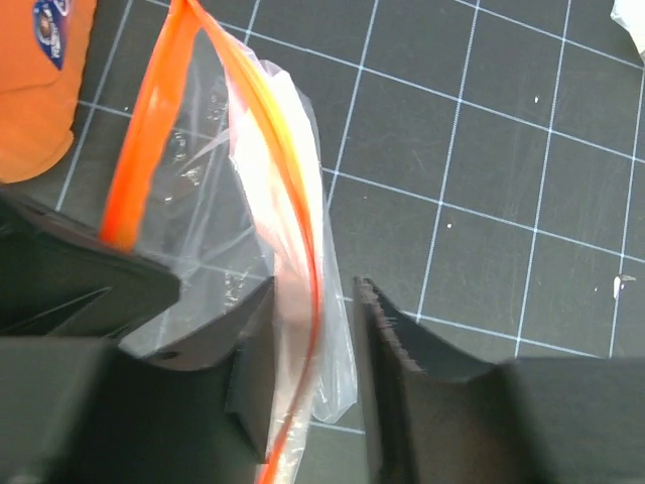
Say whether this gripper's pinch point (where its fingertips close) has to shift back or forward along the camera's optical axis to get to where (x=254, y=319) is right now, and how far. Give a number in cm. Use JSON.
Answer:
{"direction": "back", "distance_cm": 4.8}

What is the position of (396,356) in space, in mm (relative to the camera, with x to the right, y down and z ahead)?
(15, 23, 80)

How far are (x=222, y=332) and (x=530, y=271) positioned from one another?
371mm

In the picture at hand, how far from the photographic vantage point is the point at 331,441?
1.095ft

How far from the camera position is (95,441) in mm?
38

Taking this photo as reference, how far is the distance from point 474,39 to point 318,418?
0.398 meters

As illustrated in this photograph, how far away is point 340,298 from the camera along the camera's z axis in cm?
35.0

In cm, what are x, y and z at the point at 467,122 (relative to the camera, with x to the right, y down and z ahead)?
(14.2, -11.8, 39.1)

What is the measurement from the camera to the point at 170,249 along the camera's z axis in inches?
13.04

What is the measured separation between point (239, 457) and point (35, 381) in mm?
66

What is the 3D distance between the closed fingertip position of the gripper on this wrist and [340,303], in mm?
205

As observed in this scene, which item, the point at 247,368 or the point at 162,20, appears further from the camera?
the point at 162,20

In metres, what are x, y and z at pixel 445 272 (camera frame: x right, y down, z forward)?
(0.114, 0.029, 0.369)

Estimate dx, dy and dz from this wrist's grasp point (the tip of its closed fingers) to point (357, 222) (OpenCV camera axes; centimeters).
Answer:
(3.3, -3.5, 21.0)

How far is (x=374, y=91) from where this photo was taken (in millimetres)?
377

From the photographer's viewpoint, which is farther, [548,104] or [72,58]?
[548,104]

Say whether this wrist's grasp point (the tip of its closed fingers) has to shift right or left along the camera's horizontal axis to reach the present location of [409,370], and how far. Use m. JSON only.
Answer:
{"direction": "right", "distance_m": 0.018}

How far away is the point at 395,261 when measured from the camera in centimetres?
36.2

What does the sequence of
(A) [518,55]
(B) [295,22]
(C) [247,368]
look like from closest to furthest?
(C) [247,368]
(B) [295,22]
(A) [518,55]

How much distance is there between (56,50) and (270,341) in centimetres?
25.7

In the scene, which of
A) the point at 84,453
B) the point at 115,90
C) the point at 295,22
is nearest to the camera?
the point at 84,453

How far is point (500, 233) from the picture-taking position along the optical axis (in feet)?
1.260

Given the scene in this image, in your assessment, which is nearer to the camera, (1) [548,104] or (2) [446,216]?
(2) [446,216]

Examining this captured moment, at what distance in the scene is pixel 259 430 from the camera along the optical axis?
0.375ft

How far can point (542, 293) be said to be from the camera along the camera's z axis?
38.5 centimetres

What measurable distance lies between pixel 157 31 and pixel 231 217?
0.177 metres

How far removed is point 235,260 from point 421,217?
175 mm
